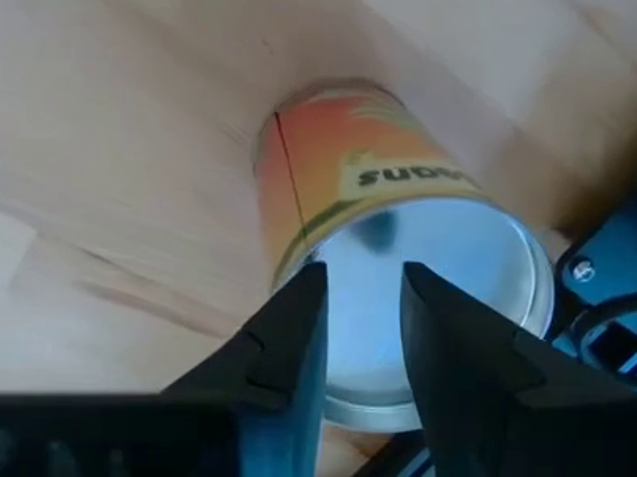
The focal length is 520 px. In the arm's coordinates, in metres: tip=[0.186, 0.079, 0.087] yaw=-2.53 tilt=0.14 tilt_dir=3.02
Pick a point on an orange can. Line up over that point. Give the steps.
Orange can: at (364, 185)
Going straight down, the gripper lands at: (363, 241)
Error right in the image: about 0.000 m
Error up in the image: about 0.015 m
Image right, in the arm's axes = (cos(yaw), sin(yaw)) = (cos(-2.53), sin(-2.53)) = (-0.819, -0.574)
Image up, in the arm's axes = (-sin(yaw), cos(yaw)) = (0.574, -0.819)
Move = error right * image right + error up * image up = 0.000 * (-0.819, -0.574) + 0.015 * (0.574, -0.819) = (0.009, -0.012) m
New position = tip + move = (0.186, 0.079) + (0.009, -0.012) = (0.195, 0.067) m
Length of the move = sqrt(0.009^2 + (-0.012)^2) = 0.015 m
Lined up before moving (within 0.02 m)? 0.015 < 0.02, so yes
